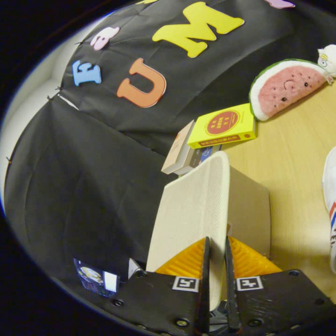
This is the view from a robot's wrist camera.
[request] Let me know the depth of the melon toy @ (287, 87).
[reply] around 25.0 cm
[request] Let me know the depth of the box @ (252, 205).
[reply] around 20.7 cm
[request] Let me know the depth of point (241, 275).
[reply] around 6.3 cm
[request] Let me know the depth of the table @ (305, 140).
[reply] around 22.6 cm
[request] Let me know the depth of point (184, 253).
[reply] around 10.8 cm
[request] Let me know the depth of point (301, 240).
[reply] around 14.7 cm
